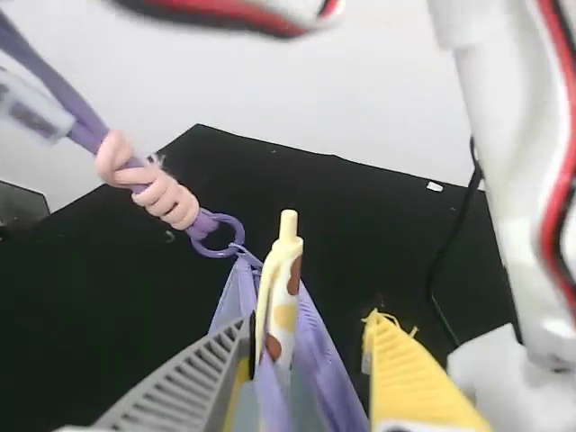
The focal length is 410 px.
Would the spot at (317, 274) be farther from the viewpoint than the spot at (284, 102)? Answer: no
Depth check: which is nearer the camera, the spot at (454, 288) or the spot at (446, 132)? Answer: Of the two, the spot at (454, 288) and the spot at (446, 132), the one nearest the camera is the spot at (454, 288).
Depth estimate for the spot at (388, 125), please. I need it in mm. No need to be exact. Answer: The spot at (388, 125) lies at roughly 594 mm from the camera.
Could you figure out which of the spot at (197, 176) and the spot at (16, 267) is farther away? Answer: Between the spot at (197, 176) and the spot at (16, 267), the greater distance from the camera belongs to the spot at (197, 176).
